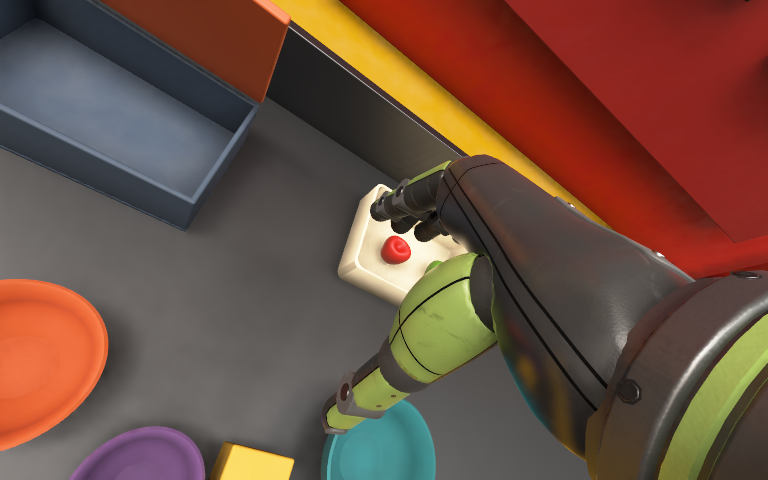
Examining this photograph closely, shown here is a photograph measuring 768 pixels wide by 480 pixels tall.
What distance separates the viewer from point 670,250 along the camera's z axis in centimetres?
64.7

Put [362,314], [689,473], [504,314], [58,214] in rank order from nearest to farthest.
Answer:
[689,473] < [504,314] < [58,214] < [362,314]

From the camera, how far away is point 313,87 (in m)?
0.406

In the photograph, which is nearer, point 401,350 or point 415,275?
point 401,350

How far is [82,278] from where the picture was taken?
0.269 m

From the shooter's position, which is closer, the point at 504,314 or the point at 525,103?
the point at 504,314

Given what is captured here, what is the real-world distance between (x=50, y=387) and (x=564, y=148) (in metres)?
0.611

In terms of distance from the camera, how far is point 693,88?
1.237ft

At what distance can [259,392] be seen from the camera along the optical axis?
1.013ft

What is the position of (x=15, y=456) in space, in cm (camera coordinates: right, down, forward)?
(-23.1, 13.6, 21.9)

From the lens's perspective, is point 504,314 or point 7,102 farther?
point 7,102

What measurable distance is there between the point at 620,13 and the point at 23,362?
0.562 meters

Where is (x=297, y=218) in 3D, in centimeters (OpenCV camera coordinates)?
(-9.7, -2.4, 39.4)

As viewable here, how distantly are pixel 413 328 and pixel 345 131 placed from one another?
38.5cm

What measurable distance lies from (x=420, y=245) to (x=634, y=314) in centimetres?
41.5

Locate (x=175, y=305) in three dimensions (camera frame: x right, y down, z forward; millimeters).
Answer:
(-177, 56, 297)

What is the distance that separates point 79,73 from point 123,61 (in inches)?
1.47

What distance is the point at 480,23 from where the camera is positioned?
0.405m

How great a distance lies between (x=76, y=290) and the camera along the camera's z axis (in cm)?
26.5

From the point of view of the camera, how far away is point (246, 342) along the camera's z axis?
31.8cm

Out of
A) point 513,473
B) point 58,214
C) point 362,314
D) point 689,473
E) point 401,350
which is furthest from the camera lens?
point 513,473

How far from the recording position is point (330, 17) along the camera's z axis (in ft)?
1.303

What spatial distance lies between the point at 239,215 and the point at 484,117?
360mm
